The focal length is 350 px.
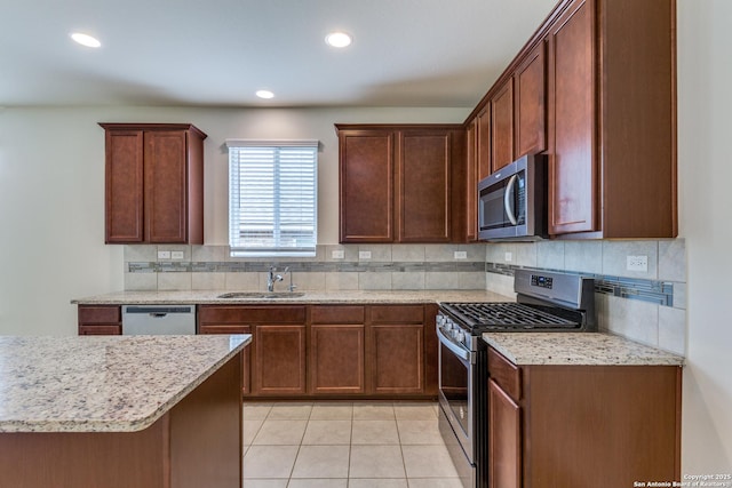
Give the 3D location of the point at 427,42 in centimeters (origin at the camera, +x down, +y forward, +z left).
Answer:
(-136, 238, -41)

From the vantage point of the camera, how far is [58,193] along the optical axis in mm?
3457

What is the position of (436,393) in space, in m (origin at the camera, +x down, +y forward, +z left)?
(1.23, 2.88, -0.58)

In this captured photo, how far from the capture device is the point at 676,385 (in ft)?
4.47

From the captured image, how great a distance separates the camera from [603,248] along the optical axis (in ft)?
6.07

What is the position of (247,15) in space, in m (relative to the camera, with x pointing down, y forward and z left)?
(-1.37, 2.11, 0.71)

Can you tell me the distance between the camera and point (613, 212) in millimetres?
1396

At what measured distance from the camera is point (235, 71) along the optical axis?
2771 millimetres

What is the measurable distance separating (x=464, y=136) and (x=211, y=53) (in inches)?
83.9

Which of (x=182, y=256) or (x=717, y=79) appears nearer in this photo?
(x=717, y=79)

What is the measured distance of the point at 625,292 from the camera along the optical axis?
66.4 inches

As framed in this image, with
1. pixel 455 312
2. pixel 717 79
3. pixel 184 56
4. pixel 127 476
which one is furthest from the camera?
pixel 184 56

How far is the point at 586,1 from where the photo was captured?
1.45m

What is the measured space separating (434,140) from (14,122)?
160 inches

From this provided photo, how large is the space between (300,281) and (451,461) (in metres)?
2.01

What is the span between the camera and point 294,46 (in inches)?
95.4

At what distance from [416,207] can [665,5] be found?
6.66 ft

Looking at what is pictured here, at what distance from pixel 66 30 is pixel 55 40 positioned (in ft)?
0.66

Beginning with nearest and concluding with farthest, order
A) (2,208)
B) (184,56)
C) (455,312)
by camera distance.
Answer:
(455,312)
(184,56)
(2,208)

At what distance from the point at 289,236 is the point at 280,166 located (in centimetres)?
70

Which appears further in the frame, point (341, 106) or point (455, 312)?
point (341, 106)

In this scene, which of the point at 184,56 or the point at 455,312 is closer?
the point at 455,312

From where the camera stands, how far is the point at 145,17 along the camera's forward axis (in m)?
2.12
